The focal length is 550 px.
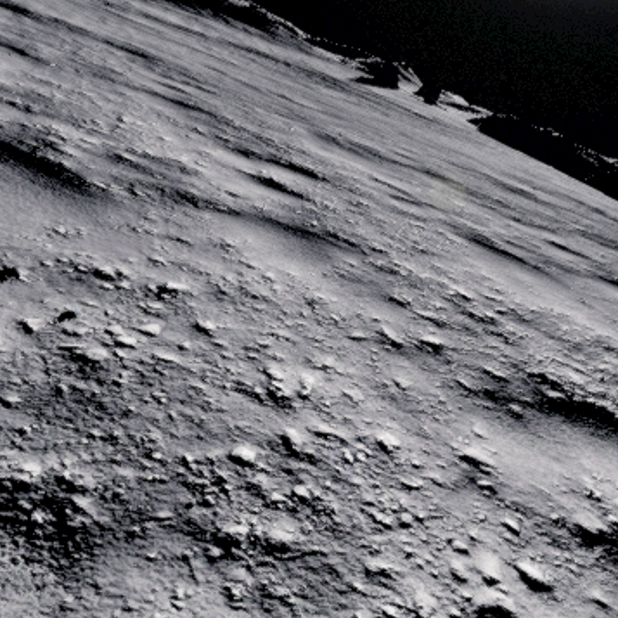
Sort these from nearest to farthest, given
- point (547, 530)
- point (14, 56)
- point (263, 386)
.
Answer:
point (547, 530)
point (263, 386)
point (14, 56)

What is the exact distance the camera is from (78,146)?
420cm

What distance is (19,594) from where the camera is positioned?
1.24 meters

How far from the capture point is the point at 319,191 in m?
5.33

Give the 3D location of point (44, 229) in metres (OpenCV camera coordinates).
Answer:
(-1.18, -0.37, 2.81)

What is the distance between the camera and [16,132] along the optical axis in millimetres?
4038

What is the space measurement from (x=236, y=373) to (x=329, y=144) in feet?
22.4

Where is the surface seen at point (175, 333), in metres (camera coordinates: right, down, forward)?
(-0.50, 0.09, 2.30)

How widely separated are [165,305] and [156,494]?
1073 millimetres

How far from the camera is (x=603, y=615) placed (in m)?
1.51

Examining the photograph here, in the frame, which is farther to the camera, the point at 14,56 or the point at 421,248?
the point at 14,56

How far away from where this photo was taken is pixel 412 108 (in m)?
24.5

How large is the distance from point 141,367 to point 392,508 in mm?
975

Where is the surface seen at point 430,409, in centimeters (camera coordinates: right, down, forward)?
(52, 42, 229)

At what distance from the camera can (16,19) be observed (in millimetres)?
9131

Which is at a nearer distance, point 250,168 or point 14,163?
point 14,163

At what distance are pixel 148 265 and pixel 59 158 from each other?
1.51 metres

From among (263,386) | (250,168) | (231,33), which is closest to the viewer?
(263,386)

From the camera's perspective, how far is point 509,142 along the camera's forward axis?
30.9m

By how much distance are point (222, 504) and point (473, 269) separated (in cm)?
351

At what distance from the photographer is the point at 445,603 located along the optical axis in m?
1.43

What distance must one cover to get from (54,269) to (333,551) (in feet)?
5.51

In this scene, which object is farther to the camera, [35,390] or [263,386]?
[263,386]
